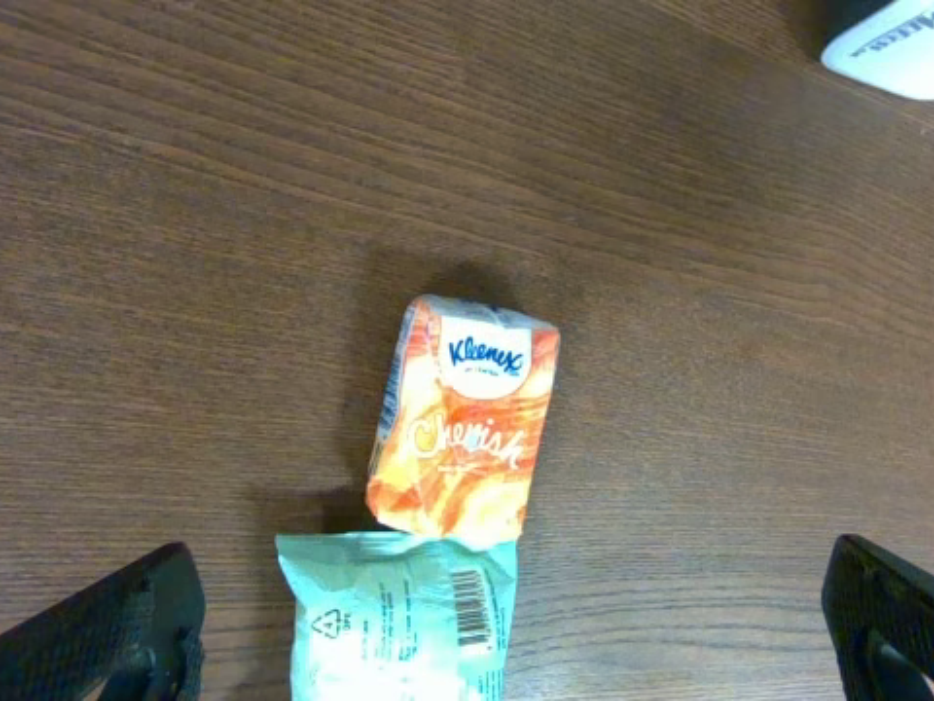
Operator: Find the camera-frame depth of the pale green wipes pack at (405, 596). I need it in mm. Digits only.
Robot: 204
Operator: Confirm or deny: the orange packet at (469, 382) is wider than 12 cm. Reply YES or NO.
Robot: NO
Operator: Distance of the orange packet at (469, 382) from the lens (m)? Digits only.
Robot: 0.208
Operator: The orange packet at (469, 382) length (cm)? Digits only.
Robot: 7.9
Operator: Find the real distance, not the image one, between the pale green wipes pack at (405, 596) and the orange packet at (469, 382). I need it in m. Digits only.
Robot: 0.072
